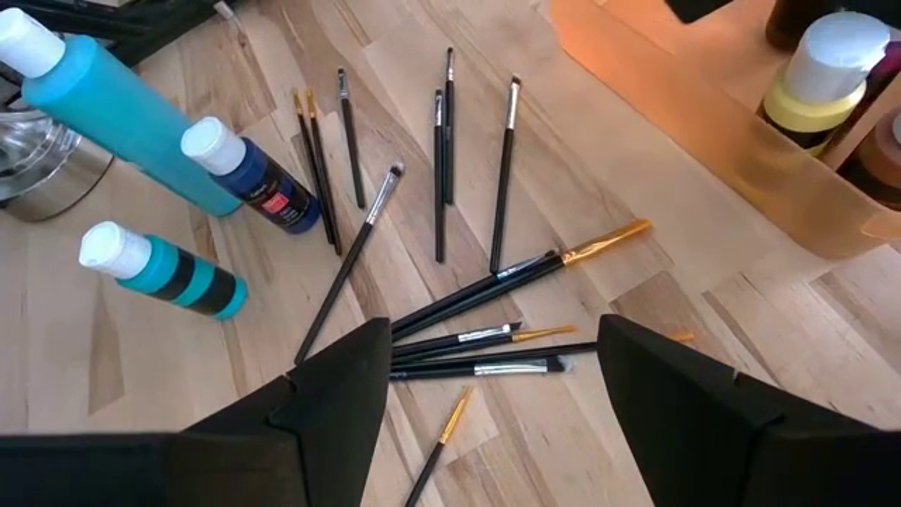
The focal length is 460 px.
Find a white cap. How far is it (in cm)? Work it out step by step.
Pixel: (114, 254)
Edges: (107, 273), (123, 227)
Apparent span = √((123 − 107)² + (273 − 227)²) = 49 px
Physical span ≈ 2.5 cm
Depth = focal length × physical span ÷ apparent span = 460 × 2.5 ÷ 49 = 23.5 cm
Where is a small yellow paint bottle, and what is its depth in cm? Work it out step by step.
Pixel: (814, 93)
Edges: (794, 54), (862, 98)
Apparent span = √((862 − 794)² + (98 − 54)²) = 81 px
Physical span ≈ 3.3 cm
Depth = focal length × physical span ÷ apparent span = 460 × 3.3 ÷ 81 = 18.7 cm
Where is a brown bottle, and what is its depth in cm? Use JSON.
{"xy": [870, 168], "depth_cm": 18.6}
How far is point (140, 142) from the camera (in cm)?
28.1
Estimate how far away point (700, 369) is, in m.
0.08
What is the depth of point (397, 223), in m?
0.32
